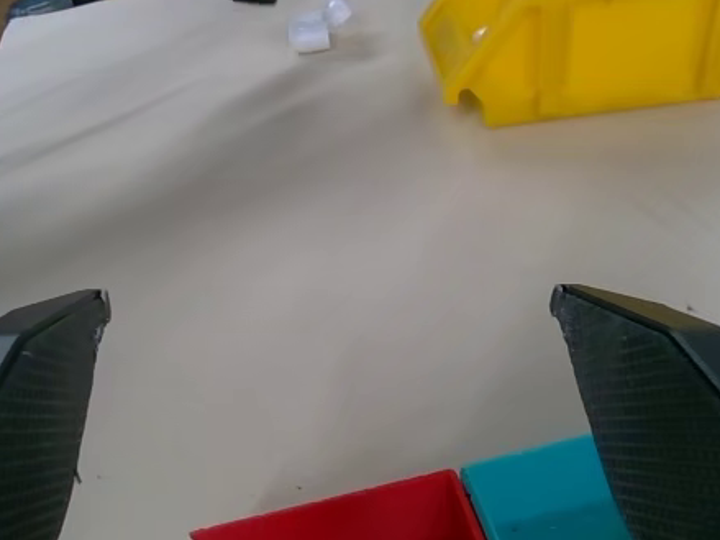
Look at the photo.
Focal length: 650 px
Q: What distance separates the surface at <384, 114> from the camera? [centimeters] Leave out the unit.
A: 41.0
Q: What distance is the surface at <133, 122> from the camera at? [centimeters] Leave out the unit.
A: 44.7
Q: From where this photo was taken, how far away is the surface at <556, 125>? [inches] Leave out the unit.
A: 14.6
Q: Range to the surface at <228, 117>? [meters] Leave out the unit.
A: 0.434
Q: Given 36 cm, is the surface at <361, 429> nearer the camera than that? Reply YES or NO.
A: YES.
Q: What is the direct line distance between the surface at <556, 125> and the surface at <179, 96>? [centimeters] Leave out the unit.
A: 27.3
